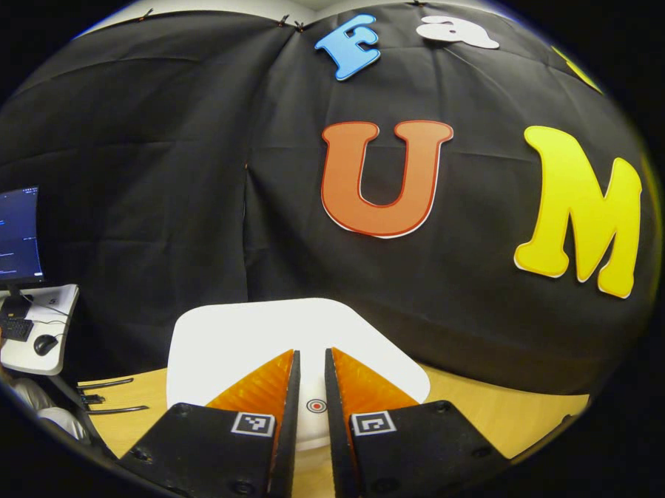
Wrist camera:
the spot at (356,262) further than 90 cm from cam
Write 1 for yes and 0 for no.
0
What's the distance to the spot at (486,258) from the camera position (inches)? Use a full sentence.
Relative to the camera, the spot at (486,258) sits at a depth of 14.1 in.
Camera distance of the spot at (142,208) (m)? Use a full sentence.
Relative to the camera, the spot at (142,208) sits at a depth of 0.529 m.
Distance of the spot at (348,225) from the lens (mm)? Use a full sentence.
The estimated depth of the spot at (348,225) from the camera is 533 mm.
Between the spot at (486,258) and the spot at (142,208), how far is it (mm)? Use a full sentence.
As the crow flies, the spot at (142,208) to the spot at (486,258) is 871 mm.
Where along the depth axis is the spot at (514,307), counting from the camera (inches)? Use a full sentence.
In this image, the depth of the spot at (514,307) is roughly 12.9 in.
